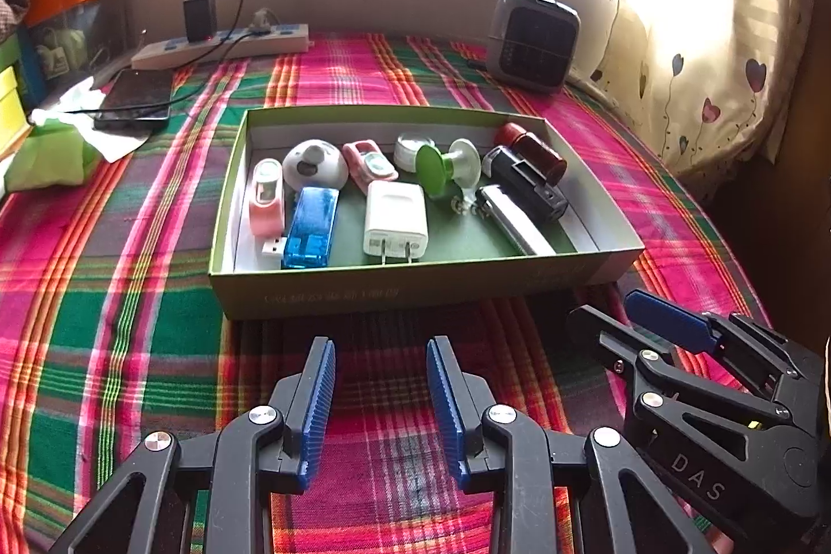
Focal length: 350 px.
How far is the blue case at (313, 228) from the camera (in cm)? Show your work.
Physical size ≈ 2.2 cm
Endpoints: (290, 225), (332, 232)
Apparent size = √((332 - 290)² + (232 - 225)²) = 43 px
Distance from the camera = focal length · physical size / apparent size = 350 · 2.2 / 43 = 17.9 cm
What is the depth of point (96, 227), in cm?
18.4
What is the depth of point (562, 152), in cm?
24.6
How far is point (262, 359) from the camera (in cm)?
14.8
